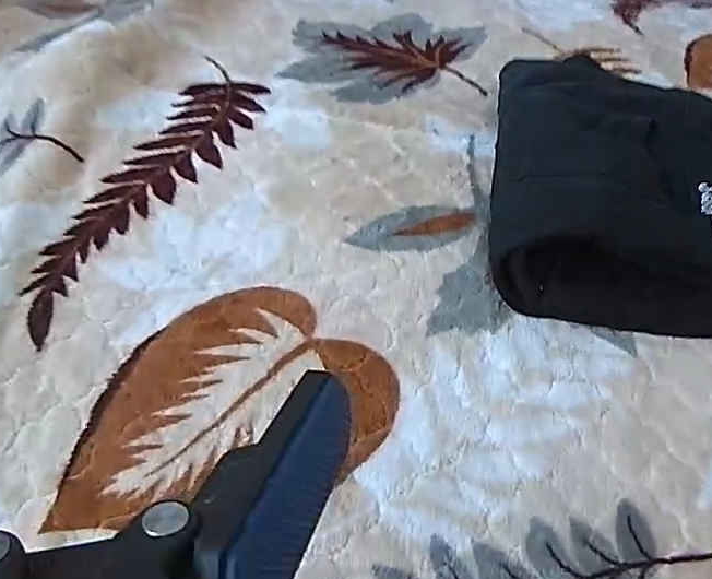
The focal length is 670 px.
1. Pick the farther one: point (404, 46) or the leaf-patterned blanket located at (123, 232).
point (404, 46)
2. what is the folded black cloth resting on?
it's on the leaf-print blanket.
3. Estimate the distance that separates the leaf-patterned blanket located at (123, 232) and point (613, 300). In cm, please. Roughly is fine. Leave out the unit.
25
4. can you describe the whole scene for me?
a cream blanket printed with brown, maroon and grey leaves fills the view. a folded black cloth item lies on it at the right, and part of a black and blue gripper reaches in from the bottom left.
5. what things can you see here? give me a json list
["leaf-print blanket", "folded black cloth item", "black and blue gripper"]
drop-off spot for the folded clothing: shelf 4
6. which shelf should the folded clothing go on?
shelf 4
